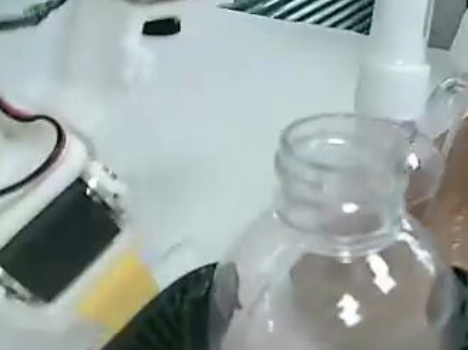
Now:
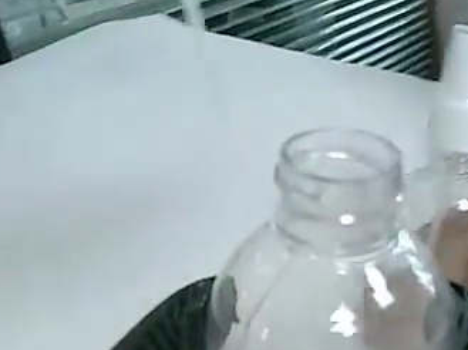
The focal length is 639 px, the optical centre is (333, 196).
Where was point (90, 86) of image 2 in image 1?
[16, 52]
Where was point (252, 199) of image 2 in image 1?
[190, 170]
